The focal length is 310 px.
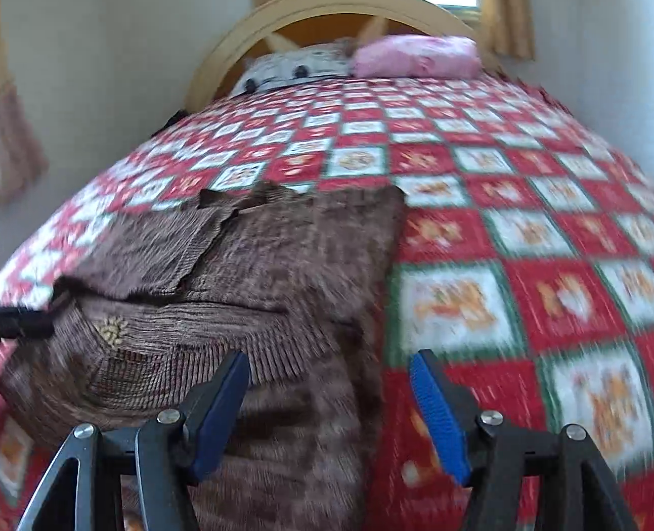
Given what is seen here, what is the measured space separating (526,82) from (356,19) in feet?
3.296

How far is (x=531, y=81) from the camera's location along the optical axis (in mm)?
1251

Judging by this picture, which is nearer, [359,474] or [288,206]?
[359,474]

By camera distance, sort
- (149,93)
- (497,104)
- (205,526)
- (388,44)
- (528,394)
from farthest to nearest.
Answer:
(149,93) → (388,44) → (497,104) → (528,394) → (205,526)

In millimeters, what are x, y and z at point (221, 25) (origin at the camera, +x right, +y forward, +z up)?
(-632, 1384, 1462)

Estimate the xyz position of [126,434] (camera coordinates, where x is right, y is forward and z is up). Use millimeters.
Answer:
(-56, 64, -47)

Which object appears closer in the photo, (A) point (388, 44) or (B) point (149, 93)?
(A) point (388, 44)

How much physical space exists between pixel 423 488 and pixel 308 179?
37.2cm

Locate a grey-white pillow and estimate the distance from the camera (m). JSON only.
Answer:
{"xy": [294, 69], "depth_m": 1.256}

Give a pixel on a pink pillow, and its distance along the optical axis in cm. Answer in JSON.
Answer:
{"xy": [416, 56], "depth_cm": 104.5}

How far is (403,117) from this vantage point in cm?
59.6

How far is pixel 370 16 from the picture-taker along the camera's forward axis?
1231mm

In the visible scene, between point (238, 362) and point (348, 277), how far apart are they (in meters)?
0.136

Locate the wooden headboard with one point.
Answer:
(324, 1)

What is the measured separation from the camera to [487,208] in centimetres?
29.6

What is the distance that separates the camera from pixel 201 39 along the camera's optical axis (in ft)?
4.738

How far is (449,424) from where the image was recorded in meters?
0.072

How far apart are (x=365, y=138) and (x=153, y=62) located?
6.561ft

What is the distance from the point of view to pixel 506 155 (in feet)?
1.327

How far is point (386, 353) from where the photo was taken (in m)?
0.185
